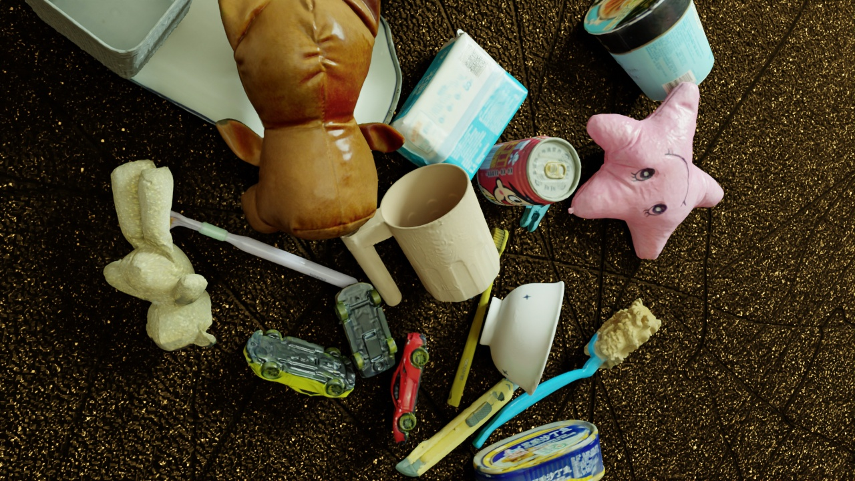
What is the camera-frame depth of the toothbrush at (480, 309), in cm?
63.7
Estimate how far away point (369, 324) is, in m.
0.56
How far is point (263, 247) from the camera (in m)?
0.53
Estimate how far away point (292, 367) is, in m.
0.54
